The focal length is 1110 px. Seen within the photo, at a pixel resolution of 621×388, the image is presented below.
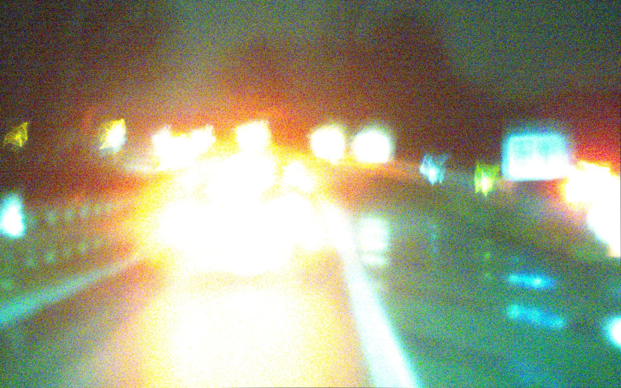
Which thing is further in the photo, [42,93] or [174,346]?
[42,93]

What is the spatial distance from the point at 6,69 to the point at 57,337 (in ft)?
71.3

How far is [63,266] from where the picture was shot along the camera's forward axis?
18647 millimetres

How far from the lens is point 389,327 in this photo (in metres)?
11.0

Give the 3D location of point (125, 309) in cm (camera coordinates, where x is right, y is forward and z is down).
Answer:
(-209, 1263, 135)

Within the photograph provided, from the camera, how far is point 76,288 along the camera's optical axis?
15.2 meters

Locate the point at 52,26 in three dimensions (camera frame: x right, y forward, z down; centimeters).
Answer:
(-738, 3195, -470)

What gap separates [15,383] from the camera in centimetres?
835

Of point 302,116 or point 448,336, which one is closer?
point 448,336

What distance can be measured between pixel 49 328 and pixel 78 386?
3406 mm

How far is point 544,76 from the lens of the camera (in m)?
32.4

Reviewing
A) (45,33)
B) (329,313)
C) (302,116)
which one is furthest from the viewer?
(302,116)

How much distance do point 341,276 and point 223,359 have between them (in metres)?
7.58

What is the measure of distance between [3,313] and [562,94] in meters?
23.1

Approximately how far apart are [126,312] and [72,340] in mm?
2524

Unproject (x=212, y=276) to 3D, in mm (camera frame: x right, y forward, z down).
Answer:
(-1242, 14312, 1115)

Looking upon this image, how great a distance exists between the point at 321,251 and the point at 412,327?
3.72 m

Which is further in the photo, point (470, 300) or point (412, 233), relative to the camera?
point (412, 233)

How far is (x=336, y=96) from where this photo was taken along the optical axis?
235 ft

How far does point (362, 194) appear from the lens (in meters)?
62.6

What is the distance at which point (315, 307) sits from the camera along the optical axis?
12.7m

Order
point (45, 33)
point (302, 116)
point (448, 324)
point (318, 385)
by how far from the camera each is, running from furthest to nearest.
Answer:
point (302, 116) > point (45, 33) > point (448, 324) > point (318, 385)

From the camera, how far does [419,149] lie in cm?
6252
